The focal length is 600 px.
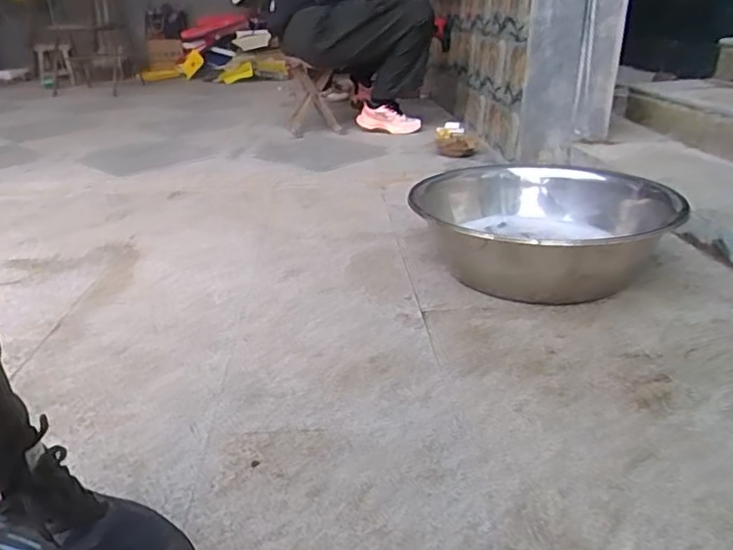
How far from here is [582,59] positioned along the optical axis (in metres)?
1.54

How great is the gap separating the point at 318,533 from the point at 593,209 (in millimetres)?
873

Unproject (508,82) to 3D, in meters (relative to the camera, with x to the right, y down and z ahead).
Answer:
(0.406, -0.551, 1.710)

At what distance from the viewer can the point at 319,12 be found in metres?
1.93

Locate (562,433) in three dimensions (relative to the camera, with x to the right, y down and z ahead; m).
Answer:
(0.224, 0.181, 0.693)

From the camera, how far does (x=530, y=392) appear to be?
766mm

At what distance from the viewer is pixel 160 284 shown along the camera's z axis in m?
1.06

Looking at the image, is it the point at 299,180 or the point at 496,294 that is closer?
the point at 496,294

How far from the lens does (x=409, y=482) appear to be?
0.62m

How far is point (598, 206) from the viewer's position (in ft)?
3.84

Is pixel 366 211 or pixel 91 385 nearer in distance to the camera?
pixel 91 385

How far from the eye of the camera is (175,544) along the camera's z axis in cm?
50.9

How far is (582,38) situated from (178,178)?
1171mm

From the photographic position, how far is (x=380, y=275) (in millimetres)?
1105

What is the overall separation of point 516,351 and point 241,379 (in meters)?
0.38

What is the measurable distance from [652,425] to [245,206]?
1083 mm

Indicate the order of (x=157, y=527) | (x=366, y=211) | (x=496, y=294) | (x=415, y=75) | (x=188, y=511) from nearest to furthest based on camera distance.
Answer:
(x=157, y=527), (x=188, y=511), (x=496, y=294), (x=366, y=211), (x=415, y=75)

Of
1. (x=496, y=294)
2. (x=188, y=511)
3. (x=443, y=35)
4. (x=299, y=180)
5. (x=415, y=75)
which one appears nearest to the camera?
(x=188, y=511)

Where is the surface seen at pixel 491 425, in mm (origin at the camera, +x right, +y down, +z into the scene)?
(145, 175, 705)

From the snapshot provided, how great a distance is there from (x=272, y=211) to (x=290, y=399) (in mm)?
754

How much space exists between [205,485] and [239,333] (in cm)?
32.4

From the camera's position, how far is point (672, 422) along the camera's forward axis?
0.69 meters

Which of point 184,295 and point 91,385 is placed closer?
point 91,385
